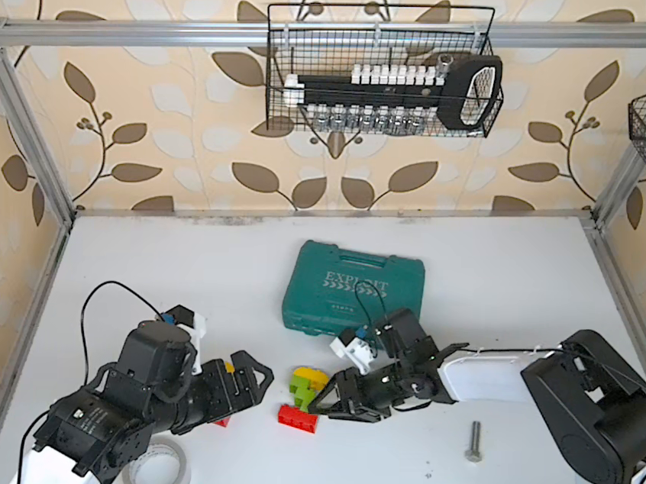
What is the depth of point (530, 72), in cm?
99.9
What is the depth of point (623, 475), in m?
0.51
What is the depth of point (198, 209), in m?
1.25
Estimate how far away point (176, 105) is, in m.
1.05
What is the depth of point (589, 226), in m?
1.24
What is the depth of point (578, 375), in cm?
58.1
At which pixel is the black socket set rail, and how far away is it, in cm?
(463, 91), 85.0 cm
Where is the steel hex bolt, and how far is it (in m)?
(473, 453), 0.881 m
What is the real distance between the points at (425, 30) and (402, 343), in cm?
51.0
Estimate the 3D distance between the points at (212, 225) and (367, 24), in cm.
51.9
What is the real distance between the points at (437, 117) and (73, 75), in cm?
64.4
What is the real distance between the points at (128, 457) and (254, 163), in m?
0.75
